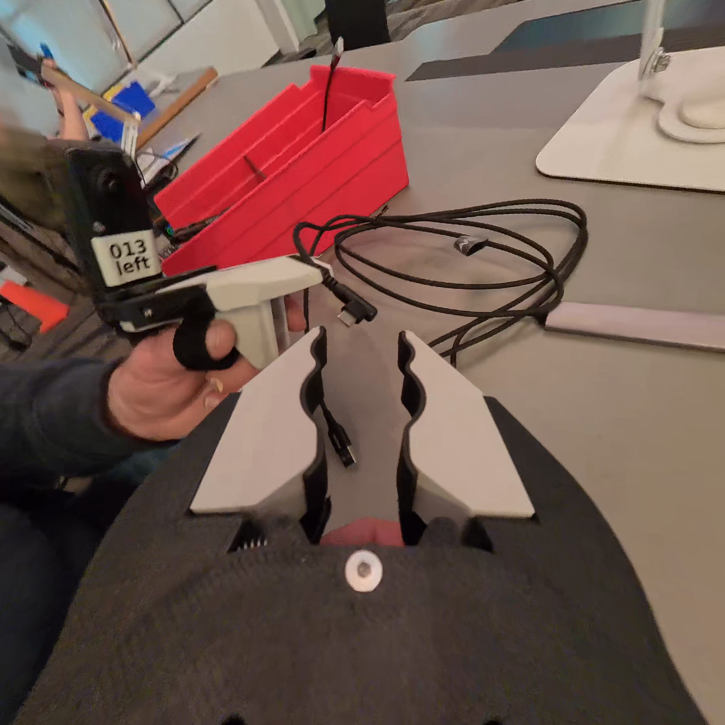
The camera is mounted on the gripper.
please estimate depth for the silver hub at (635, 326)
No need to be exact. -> 188 mm
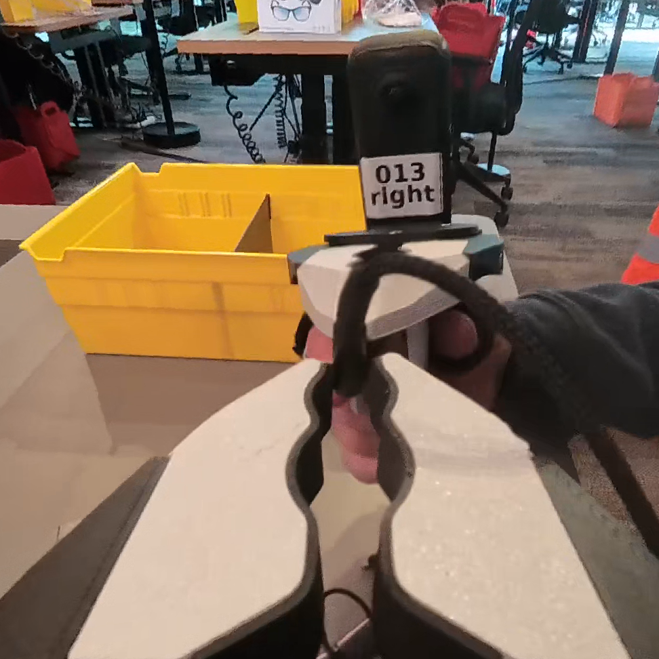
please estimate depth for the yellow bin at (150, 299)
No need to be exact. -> 438 mm
